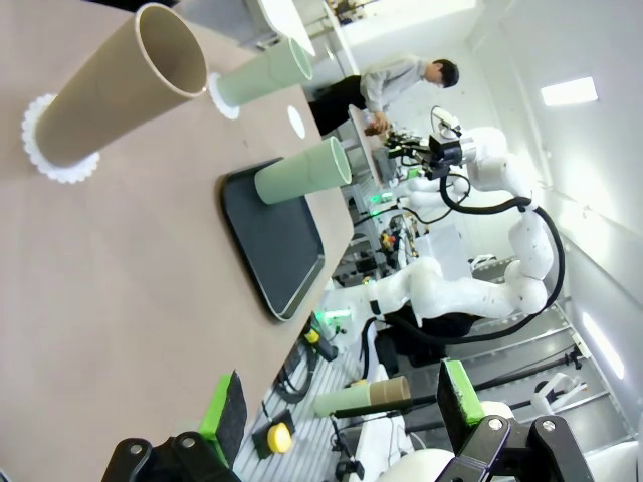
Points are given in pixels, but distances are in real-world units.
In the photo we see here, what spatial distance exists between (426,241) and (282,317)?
2235mm

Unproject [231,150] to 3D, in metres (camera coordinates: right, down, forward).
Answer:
(-0.154, -0.166, 0.604)

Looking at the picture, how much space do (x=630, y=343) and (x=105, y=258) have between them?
12.113 ft

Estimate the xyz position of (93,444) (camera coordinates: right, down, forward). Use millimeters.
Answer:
(-190, 165, 232)

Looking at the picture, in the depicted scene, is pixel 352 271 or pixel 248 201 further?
pixel 352 271

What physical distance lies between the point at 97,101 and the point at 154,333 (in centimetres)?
23.2

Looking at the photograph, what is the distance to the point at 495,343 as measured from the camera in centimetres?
389.0

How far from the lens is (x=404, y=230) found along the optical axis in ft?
9.48

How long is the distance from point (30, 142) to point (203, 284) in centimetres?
26.9

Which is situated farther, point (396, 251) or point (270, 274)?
point (396, 251)

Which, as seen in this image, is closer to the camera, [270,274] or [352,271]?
[270,274]

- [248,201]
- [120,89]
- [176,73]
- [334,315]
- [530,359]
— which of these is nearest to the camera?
[120,89]

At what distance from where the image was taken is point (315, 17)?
3.54m

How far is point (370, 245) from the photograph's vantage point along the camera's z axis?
2727 mm

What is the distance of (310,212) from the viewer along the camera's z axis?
85.2cm

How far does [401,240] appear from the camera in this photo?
2802 mm

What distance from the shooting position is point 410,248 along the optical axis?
2.77 meters

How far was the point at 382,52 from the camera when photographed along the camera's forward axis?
13.433ft

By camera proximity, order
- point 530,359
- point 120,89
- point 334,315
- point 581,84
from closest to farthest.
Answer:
point 120,89 < point 334,315 < point 581,84 < point 530,359

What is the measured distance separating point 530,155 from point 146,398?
15.380 ft

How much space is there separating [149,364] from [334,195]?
34.86 inches

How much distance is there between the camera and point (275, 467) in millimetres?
678

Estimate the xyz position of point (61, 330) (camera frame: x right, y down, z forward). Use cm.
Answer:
(-21.4, 7.0, 24.4)
